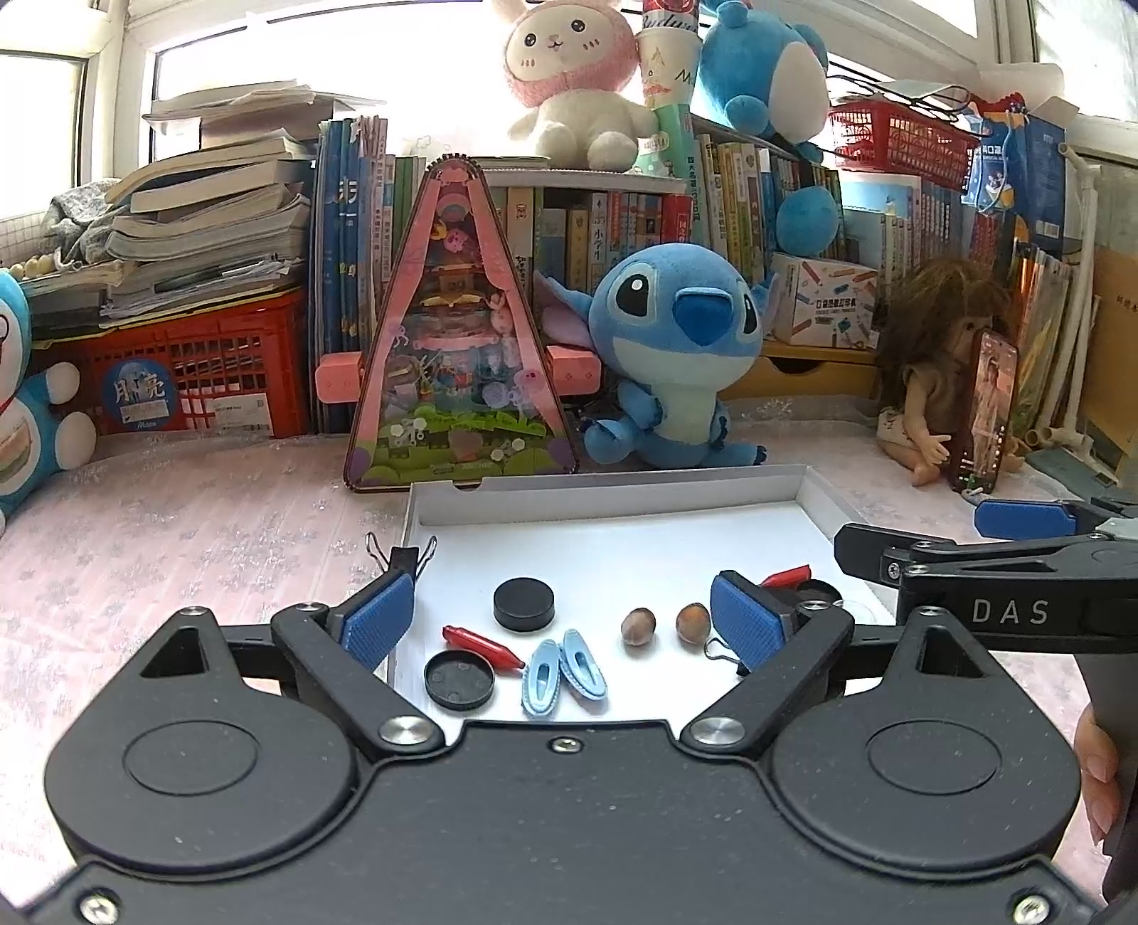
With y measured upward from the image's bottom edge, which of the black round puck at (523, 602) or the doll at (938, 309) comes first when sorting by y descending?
the doll

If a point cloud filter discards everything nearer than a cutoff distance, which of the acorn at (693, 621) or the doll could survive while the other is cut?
the doll

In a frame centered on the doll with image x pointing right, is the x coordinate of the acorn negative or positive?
negative

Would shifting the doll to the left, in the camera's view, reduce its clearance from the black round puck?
yes

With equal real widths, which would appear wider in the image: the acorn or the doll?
the acorn

